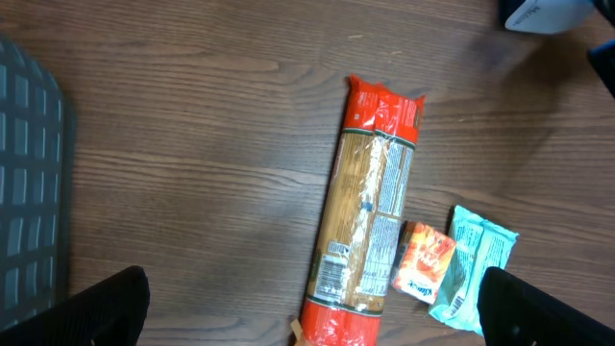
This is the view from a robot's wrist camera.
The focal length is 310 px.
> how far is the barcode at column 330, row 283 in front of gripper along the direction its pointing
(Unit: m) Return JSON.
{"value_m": 0.164}
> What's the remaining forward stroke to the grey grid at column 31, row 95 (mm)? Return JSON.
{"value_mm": 182}
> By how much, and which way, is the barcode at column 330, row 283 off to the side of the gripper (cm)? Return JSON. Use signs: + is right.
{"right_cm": 2.1}
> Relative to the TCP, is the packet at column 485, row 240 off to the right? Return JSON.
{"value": true}
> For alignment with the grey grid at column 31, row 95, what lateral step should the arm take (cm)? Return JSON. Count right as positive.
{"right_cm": -22.6}
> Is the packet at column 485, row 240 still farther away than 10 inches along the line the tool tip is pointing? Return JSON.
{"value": false}
